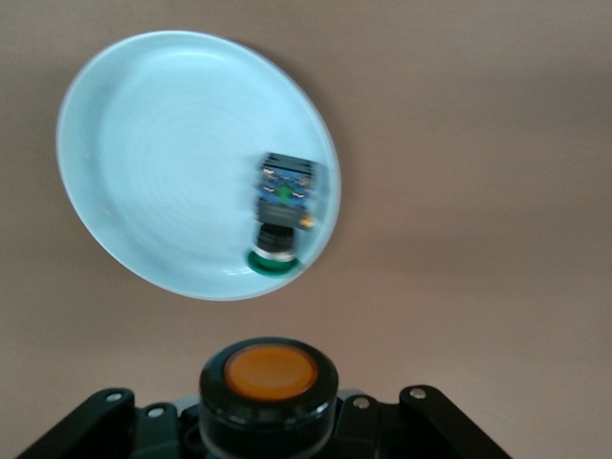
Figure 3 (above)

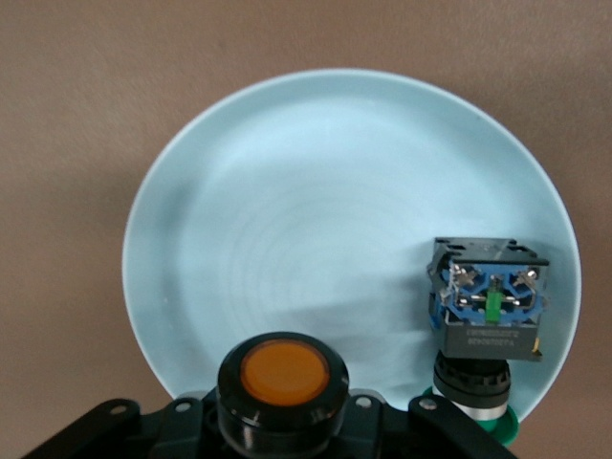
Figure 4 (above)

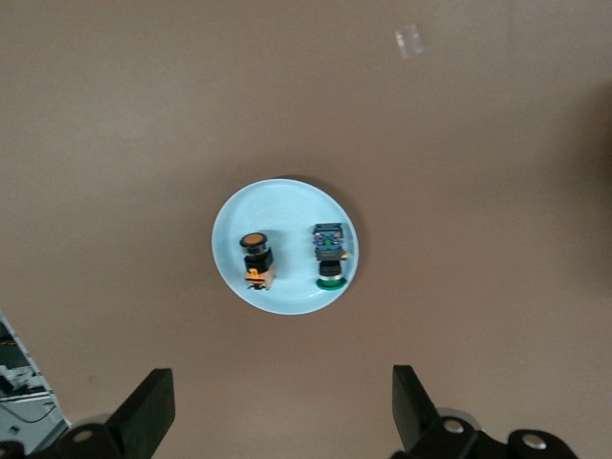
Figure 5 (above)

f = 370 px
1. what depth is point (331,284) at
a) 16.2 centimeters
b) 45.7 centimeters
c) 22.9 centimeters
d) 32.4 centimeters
b
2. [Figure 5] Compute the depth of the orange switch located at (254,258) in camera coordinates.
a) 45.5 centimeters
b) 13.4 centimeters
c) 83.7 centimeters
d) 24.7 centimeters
a
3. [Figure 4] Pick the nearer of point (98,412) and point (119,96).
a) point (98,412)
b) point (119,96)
a
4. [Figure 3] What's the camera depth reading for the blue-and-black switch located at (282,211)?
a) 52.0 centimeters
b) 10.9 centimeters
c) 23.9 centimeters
c
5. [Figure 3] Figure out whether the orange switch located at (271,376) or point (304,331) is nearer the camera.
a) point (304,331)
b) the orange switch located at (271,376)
b
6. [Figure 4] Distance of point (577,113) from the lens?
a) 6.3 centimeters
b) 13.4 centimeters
b
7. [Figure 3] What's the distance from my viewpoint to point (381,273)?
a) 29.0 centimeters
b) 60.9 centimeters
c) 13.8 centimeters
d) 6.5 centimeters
a
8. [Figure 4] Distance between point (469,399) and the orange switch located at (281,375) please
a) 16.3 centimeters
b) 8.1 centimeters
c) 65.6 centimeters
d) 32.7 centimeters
b
